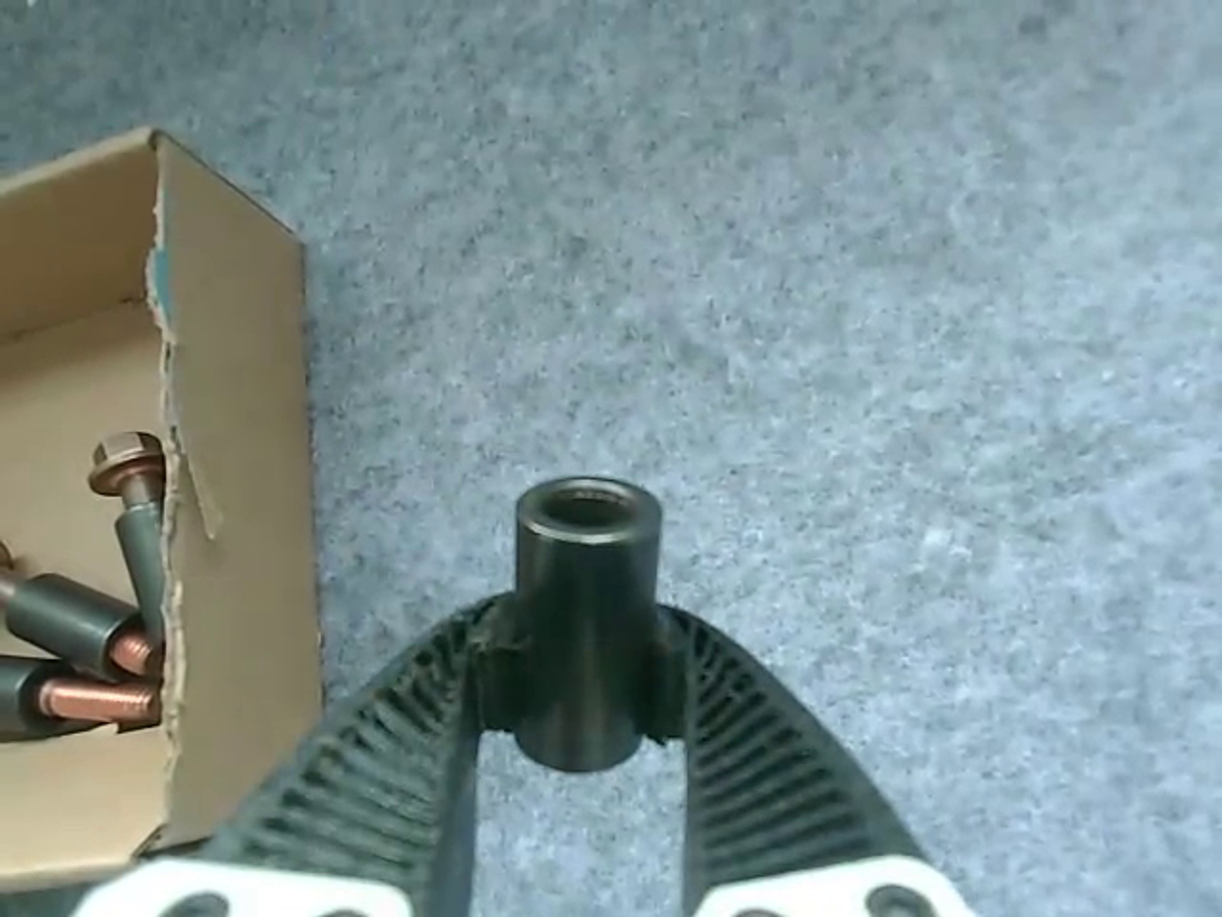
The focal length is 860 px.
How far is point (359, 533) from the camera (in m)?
0.211
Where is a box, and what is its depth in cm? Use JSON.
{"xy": [104, 249], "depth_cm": 22.5}
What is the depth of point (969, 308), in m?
0.182
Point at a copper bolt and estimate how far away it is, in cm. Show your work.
Pixel: (128, 459)
Endpoints: (126, 432), (126, 505)
Apparent size = 505 − 432 = 73 px
True size ≈ 1.8 cm
Distance from the camera = focal length × true size / apparent size = 860 × 1.8 / 73 = 21.2 cm
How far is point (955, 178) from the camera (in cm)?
18.9
